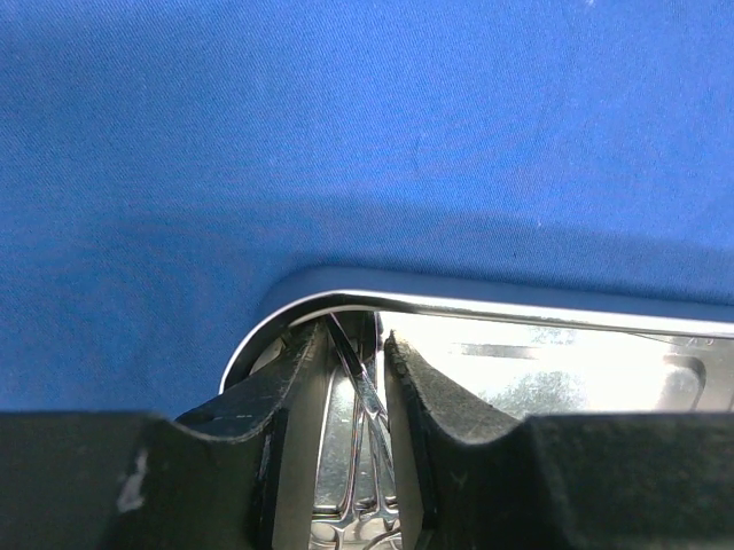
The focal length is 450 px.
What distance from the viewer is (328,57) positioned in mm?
125

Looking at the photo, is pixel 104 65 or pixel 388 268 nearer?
pixel 104 65

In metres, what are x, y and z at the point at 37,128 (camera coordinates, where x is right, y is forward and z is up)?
(-0.085, 0.117, 0.039)

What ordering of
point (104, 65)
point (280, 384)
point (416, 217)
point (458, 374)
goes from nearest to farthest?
point (280, 384), point (104, 65), point (416, 217), point (458, 374)

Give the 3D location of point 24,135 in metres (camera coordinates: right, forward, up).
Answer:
(-0.088, 0.117, 0.037)

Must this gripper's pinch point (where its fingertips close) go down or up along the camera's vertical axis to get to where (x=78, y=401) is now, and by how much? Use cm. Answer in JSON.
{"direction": "down", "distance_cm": 2.1}

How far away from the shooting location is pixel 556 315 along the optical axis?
0.447 ft

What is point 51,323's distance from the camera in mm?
133

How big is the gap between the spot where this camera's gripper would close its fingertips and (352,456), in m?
0.058

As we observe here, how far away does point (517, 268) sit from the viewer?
160mm

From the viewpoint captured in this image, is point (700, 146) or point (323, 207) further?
point (700, 146)

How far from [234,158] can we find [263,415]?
81 mm

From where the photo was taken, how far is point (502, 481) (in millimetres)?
37

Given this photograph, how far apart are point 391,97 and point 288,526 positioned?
113mm

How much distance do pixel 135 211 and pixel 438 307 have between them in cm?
9.0

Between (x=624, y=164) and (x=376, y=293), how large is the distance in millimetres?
103

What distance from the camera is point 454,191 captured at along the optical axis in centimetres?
14.5

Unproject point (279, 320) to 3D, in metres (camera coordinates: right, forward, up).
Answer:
(-0.021, 0.117, -0.011)

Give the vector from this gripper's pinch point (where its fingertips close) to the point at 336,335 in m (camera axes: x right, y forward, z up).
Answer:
(-0.006, 0.006, -0.001)

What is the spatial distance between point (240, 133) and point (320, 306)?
0.054 metres

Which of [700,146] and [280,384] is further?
[700,146]

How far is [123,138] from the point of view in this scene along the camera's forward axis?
12.1 centimetres

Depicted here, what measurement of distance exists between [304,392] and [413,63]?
97mm

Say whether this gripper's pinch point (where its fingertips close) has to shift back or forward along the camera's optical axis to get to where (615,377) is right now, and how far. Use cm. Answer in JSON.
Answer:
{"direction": "forward", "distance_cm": 3.6}

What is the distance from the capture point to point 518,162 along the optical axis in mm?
147

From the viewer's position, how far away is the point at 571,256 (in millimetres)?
162

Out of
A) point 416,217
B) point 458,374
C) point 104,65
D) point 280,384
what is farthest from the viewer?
point 458,374
